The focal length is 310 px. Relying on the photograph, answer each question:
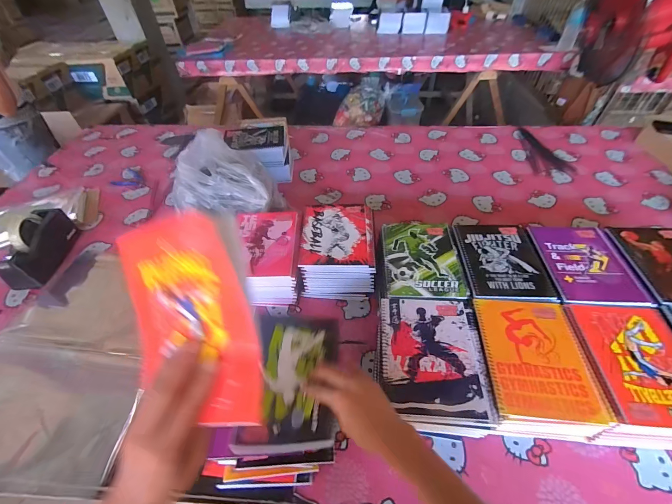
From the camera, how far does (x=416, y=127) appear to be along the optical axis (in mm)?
1293

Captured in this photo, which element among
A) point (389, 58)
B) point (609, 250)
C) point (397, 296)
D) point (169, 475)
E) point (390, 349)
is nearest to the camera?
point (169, 475)

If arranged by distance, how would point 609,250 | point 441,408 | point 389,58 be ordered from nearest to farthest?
1. point 441,408
2. point 609,250
3. point 389,58

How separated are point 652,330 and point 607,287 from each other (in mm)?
93

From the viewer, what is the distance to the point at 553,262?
0.64 metres

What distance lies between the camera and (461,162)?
1112mm

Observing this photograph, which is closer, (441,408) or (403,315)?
(441,408)

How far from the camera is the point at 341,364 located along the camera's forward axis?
1.602ft

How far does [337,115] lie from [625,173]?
1.88 meters

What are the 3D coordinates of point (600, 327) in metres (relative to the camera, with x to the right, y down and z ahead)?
(0.466, 0.133, 0.544)

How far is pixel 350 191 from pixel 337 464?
2.466ft

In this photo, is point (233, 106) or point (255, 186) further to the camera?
point (233, 106)

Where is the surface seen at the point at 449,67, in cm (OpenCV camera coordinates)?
(75.4, -122.6, 205.1)

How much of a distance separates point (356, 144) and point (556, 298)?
89.1 cm

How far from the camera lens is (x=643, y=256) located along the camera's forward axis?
646mm

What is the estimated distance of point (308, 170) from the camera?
1.10 meters

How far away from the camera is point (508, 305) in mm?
570

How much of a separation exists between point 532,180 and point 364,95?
164.6 cm

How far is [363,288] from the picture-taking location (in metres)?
0.69

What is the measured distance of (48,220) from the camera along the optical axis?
2.721ft

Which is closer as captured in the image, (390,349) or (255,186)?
(390,349)

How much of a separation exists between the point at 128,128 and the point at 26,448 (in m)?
1.33

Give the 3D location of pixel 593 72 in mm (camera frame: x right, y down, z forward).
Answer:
(1395, -971, 1675)
